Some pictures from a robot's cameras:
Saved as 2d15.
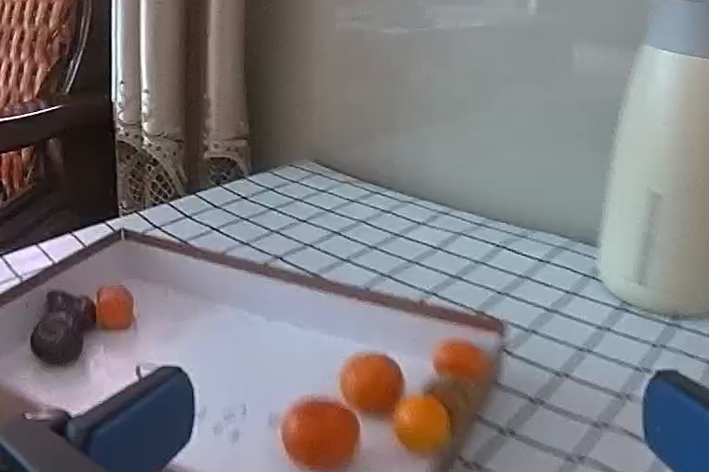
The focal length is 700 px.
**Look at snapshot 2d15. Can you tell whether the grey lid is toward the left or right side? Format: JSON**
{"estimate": "right"}

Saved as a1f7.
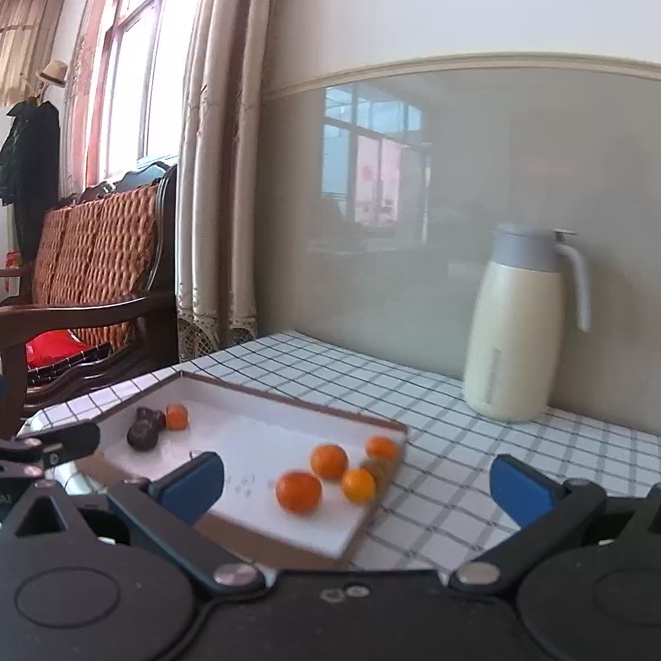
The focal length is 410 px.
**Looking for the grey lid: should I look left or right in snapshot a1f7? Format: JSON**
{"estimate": "right"}

